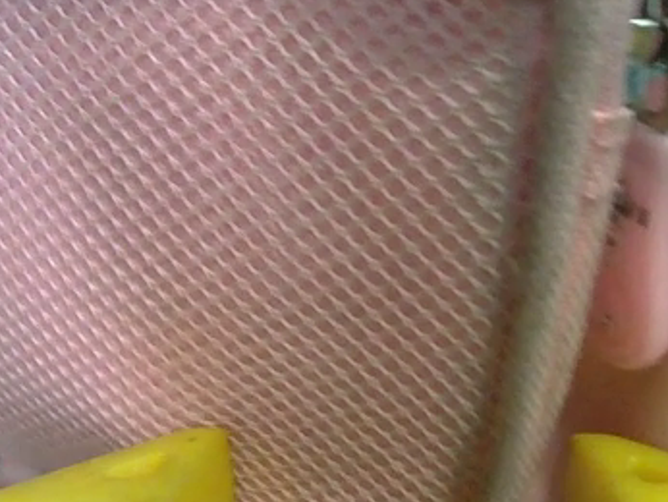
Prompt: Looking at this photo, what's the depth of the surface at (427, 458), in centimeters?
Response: 9.0cm

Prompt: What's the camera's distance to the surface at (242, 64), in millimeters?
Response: 81mm

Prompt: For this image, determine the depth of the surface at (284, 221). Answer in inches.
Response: 3.3in

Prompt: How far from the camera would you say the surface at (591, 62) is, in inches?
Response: 2.7in

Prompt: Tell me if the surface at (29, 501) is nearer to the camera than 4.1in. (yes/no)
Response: yes

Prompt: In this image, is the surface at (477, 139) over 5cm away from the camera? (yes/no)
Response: yes

